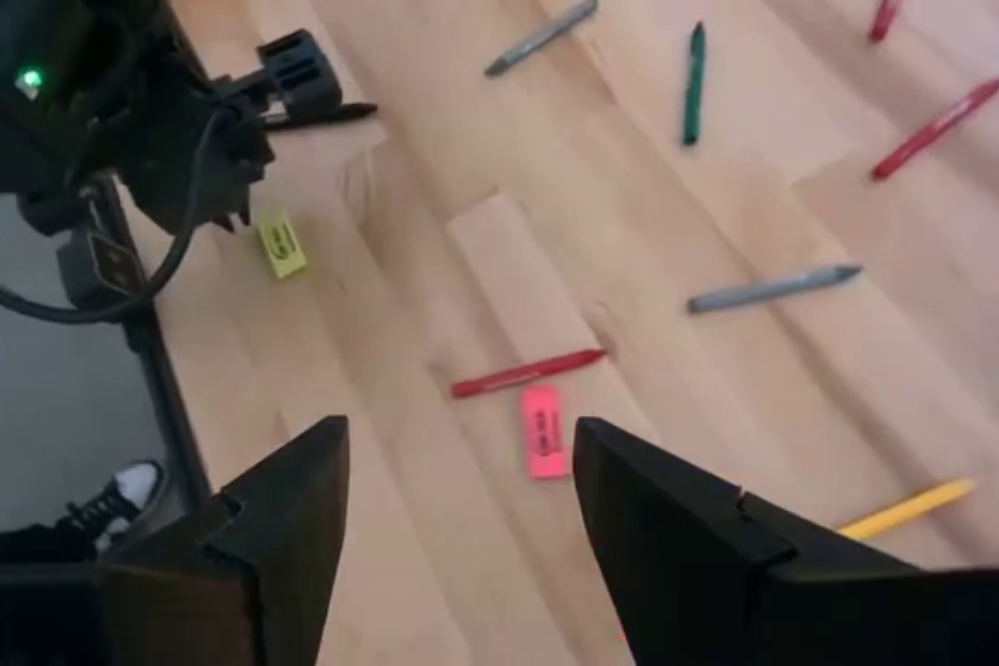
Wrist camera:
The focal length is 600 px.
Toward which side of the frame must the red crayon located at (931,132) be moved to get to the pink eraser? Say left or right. Left.
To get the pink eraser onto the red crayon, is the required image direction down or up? Up.
